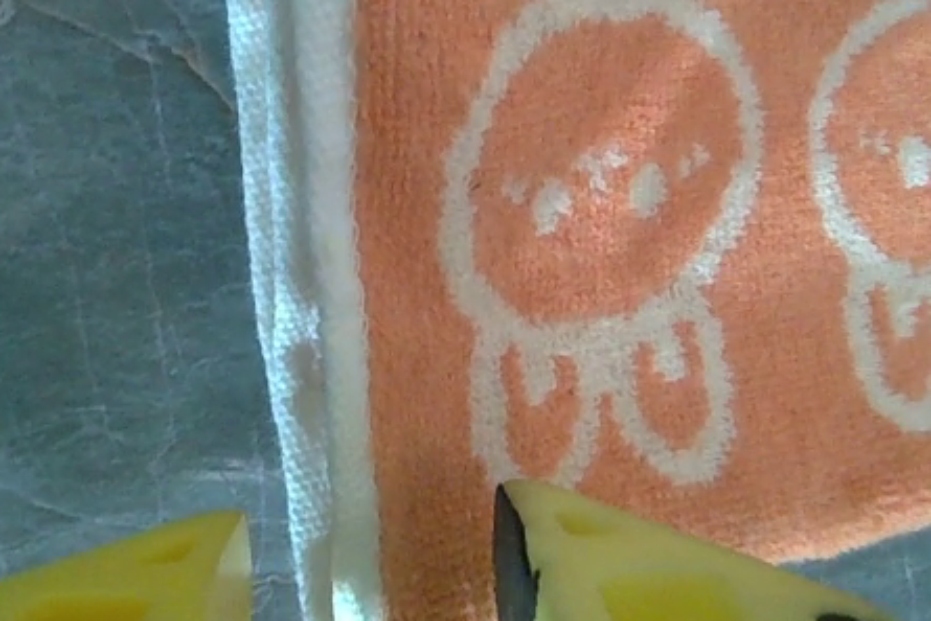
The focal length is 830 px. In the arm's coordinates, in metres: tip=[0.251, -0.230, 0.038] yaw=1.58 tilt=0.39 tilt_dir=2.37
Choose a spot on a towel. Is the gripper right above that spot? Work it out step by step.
Towel: at (637, 21)
Spot straight below the gripper: (353, 495)
Offset right in the picture: about 0.045 m
Offset up in the picture: about 0.058 m
Picture right, in the arm's axes = (cos(yaw), sin(yaw)) = (cos(1.58), sin(1.58)) = (-0.009, 1.000)
Picture up, in the arm's axes = (-sin(yaw), cos(yaw)) = (-1.000, -0.009)
Move = offset right * picture right + offset up * picture up = 0.045 * (-0.009, 1.000) + 0.058 * (-1.000, -0.009) = (-0.058, 0.044) m
Goal = tip + move = (0.251, -0.230) + (-0.058, 0.044) = (0.193, -0.186) m
Distance to move = sqrt((-0.058)^2 + 0.044^2) = 0.073 m
Lined up (within 0.02 m)? 0.073 >= 0.02, so no
